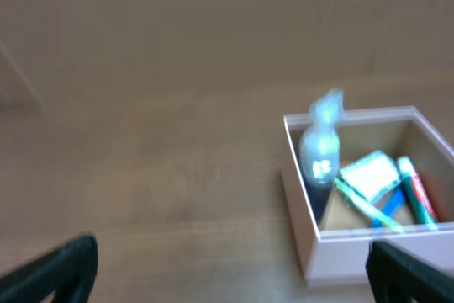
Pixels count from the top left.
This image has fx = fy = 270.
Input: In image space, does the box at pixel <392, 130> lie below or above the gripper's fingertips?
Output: above
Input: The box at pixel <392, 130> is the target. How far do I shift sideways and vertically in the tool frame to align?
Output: 0.232m to the right, 0.075m down
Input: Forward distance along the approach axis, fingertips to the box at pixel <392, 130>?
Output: 0.305m
